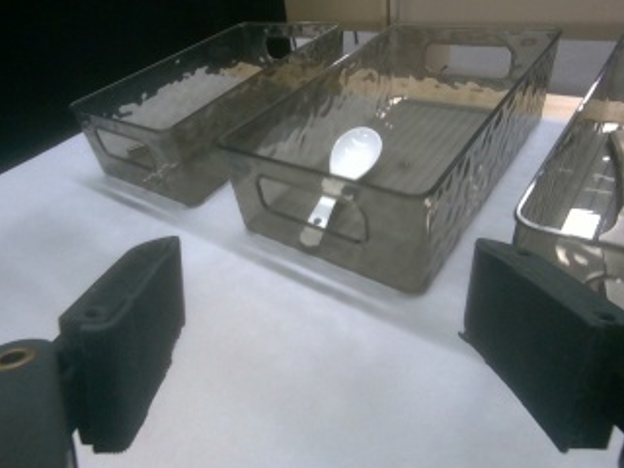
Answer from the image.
How much more depth does pixel x=541, y=86 have than pixel x=213, y=307?
1: 0.082 m 2: 0.045 m

1

Is the camera more than 0.5 m away from pixel x=429, y=250?
1: No 2: Yes

1

Tell me: pixel x=336, y=69 or pixel x=441, y=231, which is nearer the camera?
1: pixel x=336, y=69 2: pixel x=441, y=231

2

I want the depth gap: how far behind pixel x=615, y=389 is pixel x=617, y=129?
1: 1.548 m 2: 0.303 m 3: 0.899 m 4: 0.522 m

2

